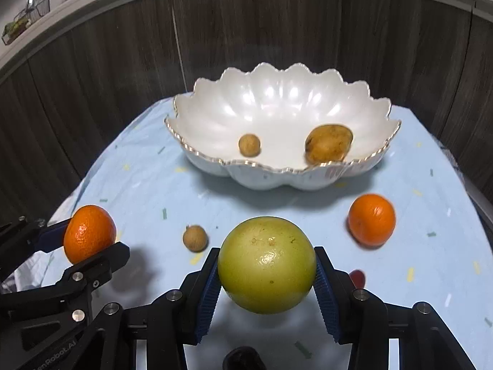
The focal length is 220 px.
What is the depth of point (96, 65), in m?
0.329
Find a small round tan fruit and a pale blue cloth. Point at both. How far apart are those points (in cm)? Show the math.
Small round tan fruit: pixel (194, 236), depth ≈ 18.0 cm
Pale blue cloth: pixel (436, 258), depth ≈ 16.2 cm
Difference across the image ≈ 22.7 cm
Depth difference = 18.0 - 16.2 = 1.8 cm
Total distance = √(difference across the image² + depth difference²) = √(22.7² + 1.8²) = 22.8 cm
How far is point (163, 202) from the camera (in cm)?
22.7
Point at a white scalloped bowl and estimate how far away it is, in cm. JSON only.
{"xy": [280, 106], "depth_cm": 34.7}
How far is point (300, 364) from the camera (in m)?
0.119
